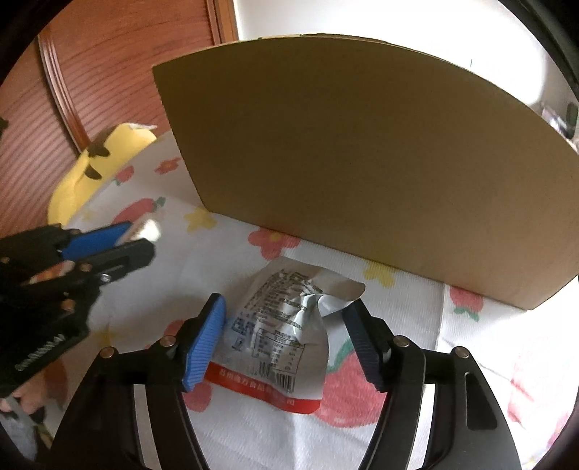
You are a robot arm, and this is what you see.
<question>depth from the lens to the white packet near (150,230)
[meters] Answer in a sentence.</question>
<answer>Along the camera's viewing axis, the white packet near (150,230) is 0.121 m out.</answer>
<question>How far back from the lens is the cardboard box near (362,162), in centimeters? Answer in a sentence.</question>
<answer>Measured from the camera, the cardboard box near (362,162) is 8.3 cm away.</answer>
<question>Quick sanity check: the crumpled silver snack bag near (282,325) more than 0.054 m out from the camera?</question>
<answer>yes</answer>
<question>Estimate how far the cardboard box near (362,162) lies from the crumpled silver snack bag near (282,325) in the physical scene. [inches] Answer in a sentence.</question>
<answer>The distance separating the crumpled silver snack bag near (282,325) and the cardboard box near (362,162) is roughly 3.0 in.</answer>
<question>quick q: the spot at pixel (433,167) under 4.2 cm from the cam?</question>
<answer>no</answer>
